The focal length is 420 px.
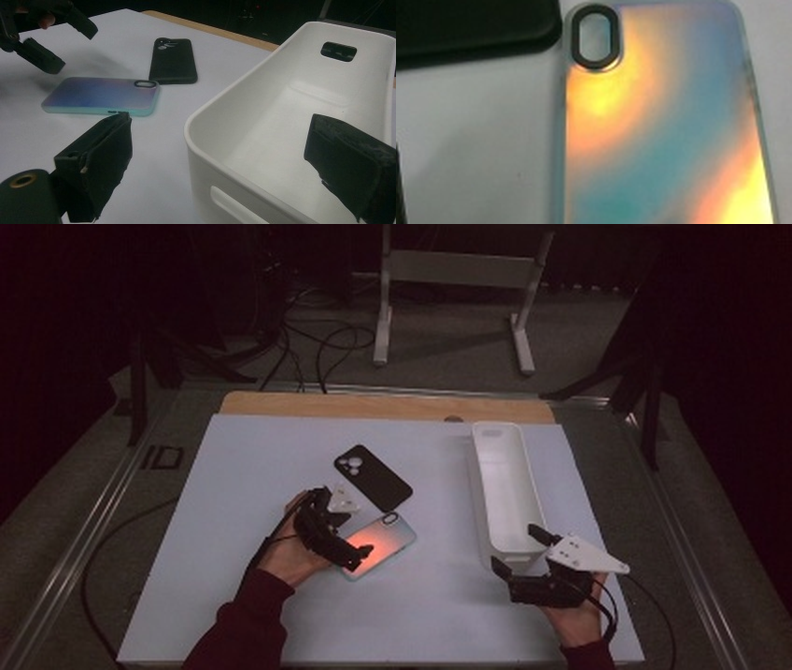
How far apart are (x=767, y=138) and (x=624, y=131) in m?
0.057

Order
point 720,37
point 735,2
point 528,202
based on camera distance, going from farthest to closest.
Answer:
point 735,2 > point 720,37 > point 528,202

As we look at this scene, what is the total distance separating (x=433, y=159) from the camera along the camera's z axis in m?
0.159

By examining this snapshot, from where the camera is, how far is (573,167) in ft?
0.497

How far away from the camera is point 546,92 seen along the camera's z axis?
173 mm

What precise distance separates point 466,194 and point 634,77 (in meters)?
0.079

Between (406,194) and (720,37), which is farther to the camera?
(720,37)

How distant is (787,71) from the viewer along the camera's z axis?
178 mm

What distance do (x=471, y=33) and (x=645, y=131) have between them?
83 millimetres

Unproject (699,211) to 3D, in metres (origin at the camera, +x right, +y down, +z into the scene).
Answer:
(0.036, 0.035, 0.145)

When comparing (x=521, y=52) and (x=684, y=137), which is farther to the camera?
(x=521, y=52)

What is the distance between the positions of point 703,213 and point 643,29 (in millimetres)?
77

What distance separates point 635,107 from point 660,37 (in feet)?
0.110

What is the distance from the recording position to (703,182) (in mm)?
149

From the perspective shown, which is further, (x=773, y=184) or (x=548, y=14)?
(x=548, y=14)

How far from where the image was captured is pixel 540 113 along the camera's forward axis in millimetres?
168

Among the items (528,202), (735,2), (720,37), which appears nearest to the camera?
(528,202)

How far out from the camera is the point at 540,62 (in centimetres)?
18.0

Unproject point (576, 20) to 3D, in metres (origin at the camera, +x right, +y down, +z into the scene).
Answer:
(-0.008, -0.038, 0.176)

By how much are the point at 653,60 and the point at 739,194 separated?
0.199 ft

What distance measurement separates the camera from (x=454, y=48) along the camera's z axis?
0.172 m

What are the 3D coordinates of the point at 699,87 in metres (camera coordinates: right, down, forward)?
(0.040, -0.009, 0.165)

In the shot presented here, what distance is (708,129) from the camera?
15.8cm
